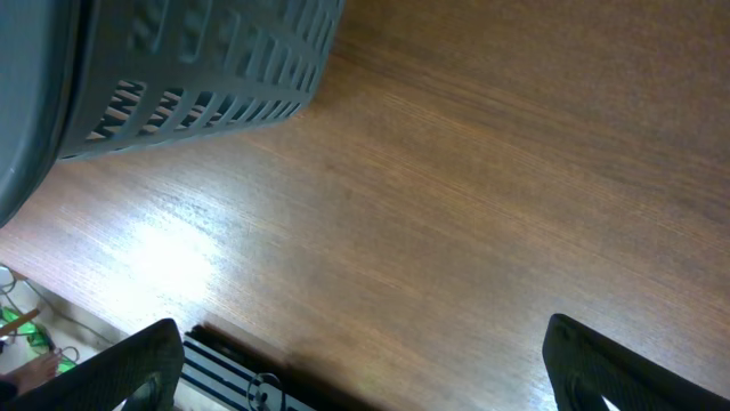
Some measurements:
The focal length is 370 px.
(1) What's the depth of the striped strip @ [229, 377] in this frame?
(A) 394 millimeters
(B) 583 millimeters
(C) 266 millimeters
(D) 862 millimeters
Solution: A
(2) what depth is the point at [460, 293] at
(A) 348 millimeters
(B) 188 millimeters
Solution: A
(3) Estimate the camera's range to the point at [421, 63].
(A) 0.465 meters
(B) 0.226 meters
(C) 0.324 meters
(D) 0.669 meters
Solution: C
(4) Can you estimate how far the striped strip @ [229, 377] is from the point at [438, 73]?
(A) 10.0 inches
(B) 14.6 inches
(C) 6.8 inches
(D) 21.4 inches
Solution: B
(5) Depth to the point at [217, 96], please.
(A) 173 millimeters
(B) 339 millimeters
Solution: A
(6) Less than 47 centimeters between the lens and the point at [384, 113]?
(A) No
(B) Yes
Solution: B
